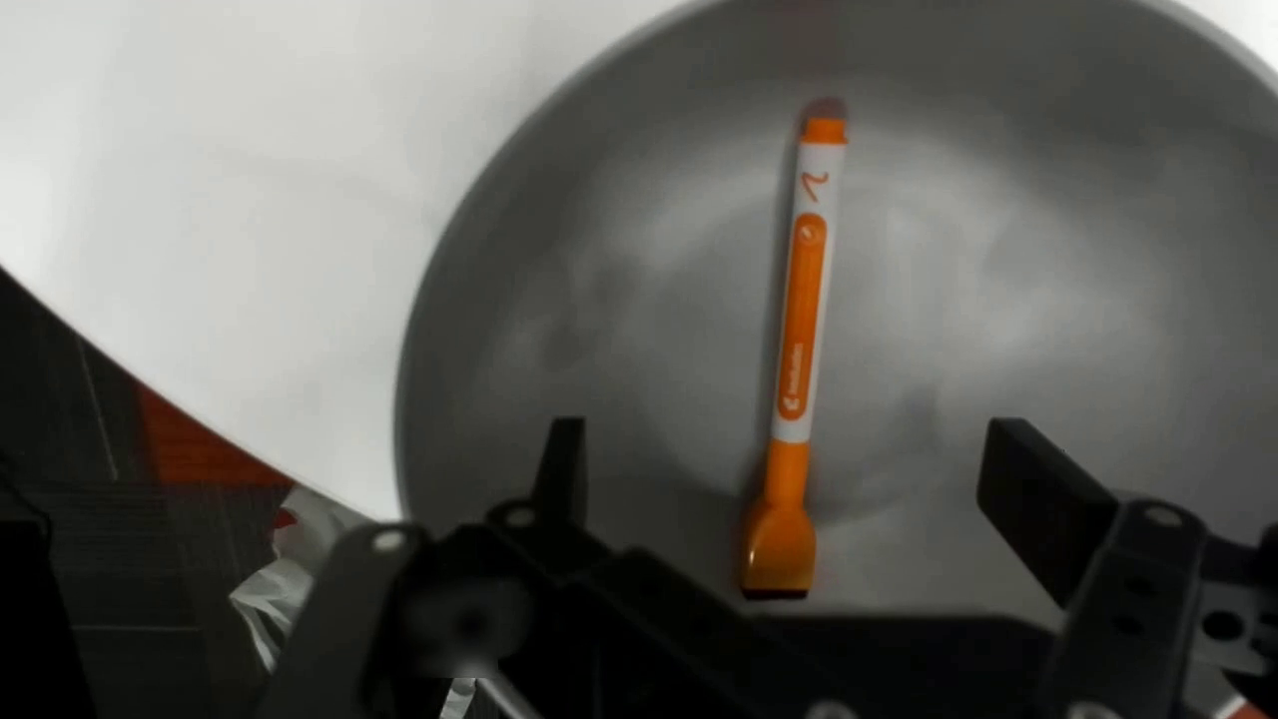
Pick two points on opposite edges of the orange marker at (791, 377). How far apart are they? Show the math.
Physical size ≈ 11.8 cm
Opposite edges: (775, 597), (812, 104)
Size in the image = √((812 − 775)² + (597 − 104)²) = 494 px
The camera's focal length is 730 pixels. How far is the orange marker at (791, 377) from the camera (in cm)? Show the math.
Depth = focal length × physical size / size in the image = 730 × 11.8 / 494 = 17.4 cm
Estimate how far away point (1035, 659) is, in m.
0.086
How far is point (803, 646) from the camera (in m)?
0.084
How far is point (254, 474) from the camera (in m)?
1.056
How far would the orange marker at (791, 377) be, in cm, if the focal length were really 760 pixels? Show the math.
Depth = focal length × physical size / size in the image = 760 × 11.8 / 494 = 18.2 cm
